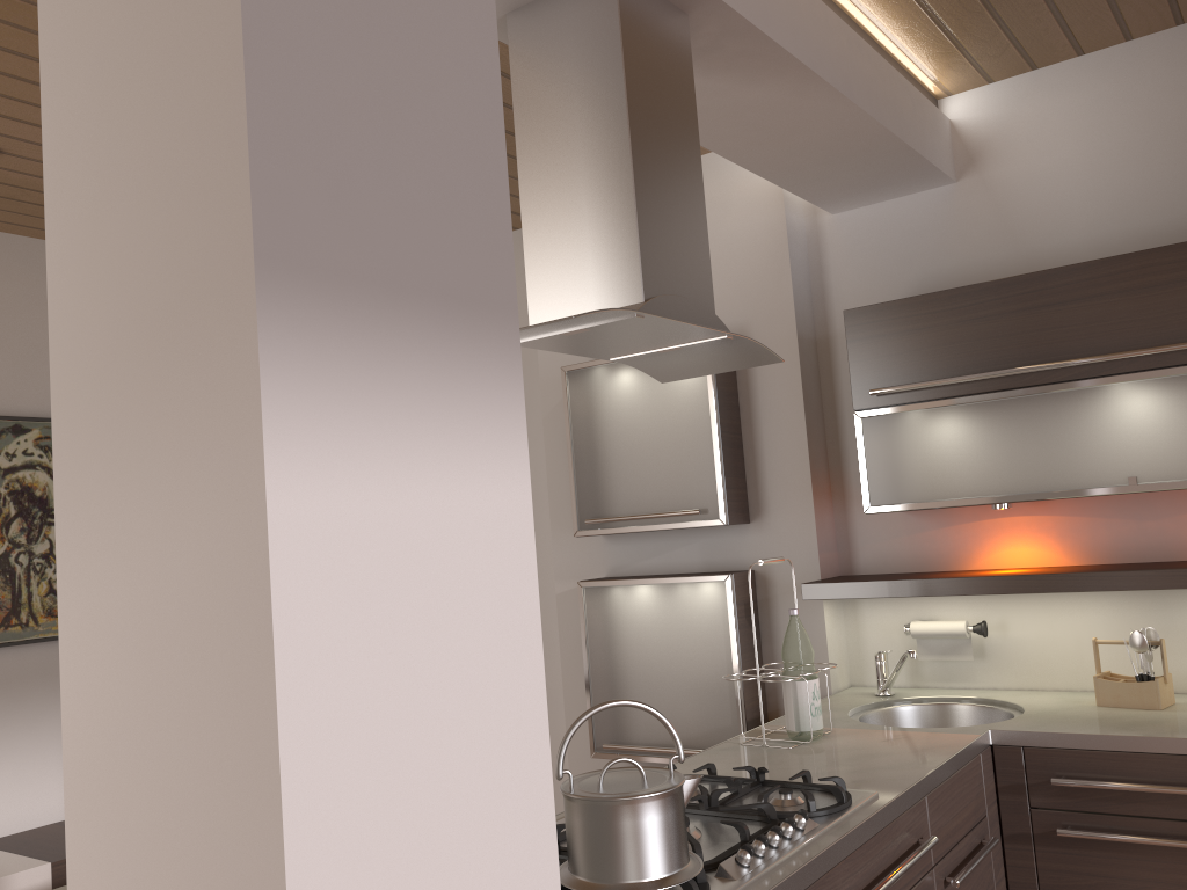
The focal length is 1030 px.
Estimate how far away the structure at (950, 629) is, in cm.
306.8
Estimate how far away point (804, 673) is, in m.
2.524
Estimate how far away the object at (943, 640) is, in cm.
305.3
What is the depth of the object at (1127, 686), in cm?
266.1
